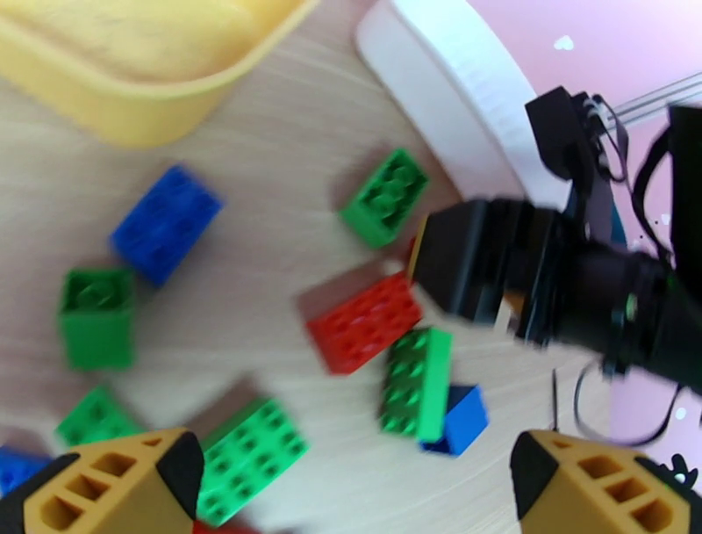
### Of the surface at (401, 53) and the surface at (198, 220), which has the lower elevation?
The surface at (198, 220).

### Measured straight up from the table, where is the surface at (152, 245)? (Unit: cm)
Approximately 1.9 centimetres.

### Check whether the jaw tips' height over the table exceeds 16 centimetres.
No.

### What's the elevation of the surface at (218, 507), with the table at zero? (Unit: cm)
Approximately 2.1 centimetres.

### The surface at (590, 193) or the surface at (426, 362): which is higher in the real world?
The surface at (590, 193).

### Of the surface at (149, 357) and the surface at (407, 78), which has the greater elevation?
The surface at (407, 78).

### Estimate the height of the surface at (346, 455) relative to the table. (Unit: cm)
Approximately 0.0 centimetres.

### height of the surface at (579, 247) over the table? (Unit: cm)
Approximately 11.5 centimetres.

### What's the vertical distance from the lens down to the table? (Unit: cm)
Approximately 17.3 centimetres.

